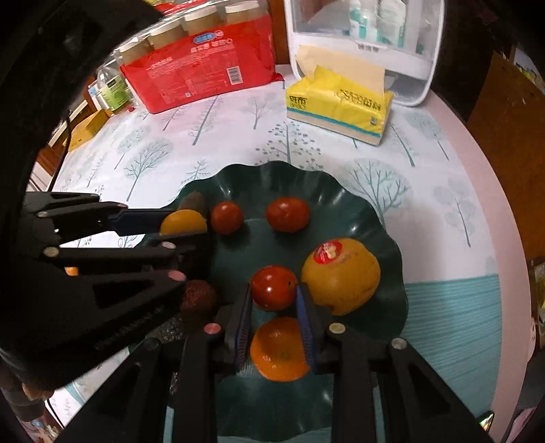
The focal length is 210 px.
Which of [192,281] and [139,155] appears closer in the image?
[192,281]

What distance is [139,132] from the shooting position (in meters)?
0.317

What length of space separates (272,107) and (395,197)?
0.225 meters

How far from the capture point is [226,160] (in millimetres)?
238

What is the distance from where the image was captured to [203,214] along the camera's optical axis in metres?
0.175

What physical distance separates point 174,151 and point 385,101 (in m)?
0.297

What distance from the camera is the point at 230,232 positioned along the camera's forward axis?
17.8 centimetres

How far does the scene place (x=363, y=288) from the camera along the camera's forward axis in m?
0.112

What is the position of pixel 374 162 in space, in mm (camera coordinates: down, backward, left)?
(-85, -214, -119)

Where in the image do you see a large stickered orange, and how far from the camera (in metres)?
(340,274), 0.114 metres

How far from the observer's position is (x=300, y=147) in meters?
0.235

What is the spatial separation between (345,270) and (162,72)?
414mm

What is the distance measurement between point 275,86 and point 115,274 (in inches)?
15.54

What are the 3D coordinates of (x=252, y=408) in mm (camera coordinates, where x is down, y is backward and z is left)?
(129, -114, 15)

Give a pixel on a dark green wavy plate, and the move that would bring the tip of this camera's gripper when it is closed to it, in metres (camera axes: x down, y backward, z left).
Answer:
(392,272), offset (-0.008, -0.007, -0.089)

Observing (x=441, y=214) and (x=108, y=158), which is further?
(x=108, y=158)

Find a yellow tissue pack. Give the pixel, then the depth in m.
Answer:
(337,108), 0.209 m

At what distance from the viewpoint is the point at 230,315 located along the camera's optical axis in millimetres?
84

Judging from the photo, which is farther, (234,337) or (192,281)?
(192,281)

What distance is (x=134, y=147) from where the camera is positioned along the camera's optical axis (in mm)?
294

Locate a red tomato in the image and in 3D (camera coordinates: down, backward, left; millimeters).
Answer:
(274,287), at (27, -104, 0)
